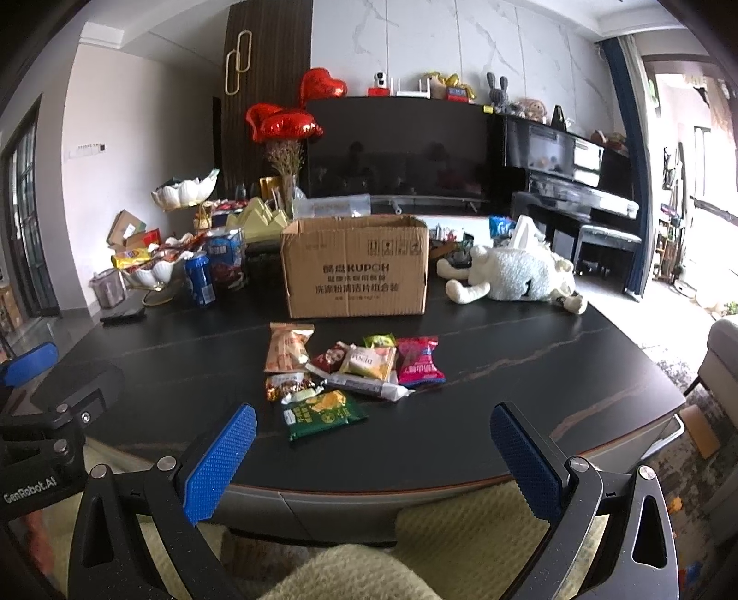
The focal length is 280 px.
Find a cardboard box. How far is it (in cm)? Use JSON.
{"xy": [362, 265], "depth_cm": 43.2}
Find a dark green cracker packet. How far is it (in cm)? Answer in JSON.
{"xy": [334, 409], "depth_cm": 29.8}
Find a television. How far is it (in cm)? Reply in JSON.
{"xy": [377, 147], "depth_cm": 157.8}
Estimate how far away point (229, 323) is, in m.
0.475
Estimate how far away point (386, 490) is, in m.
0.223
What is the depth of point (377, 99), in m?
1.394
